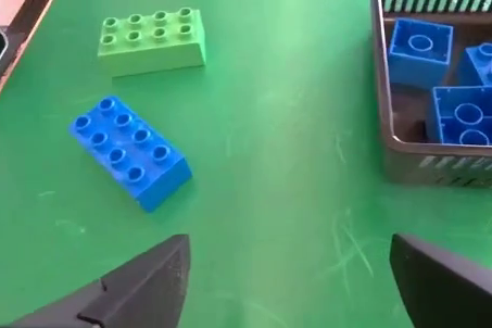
Should a hand pushing the blue block at (139, 158) toward the gripper rest on its left side, camera's view?
=> yes
Quick one, camera's view: which side of the blue block at (139, 158) is farther from the gripper, right or left?
=> left
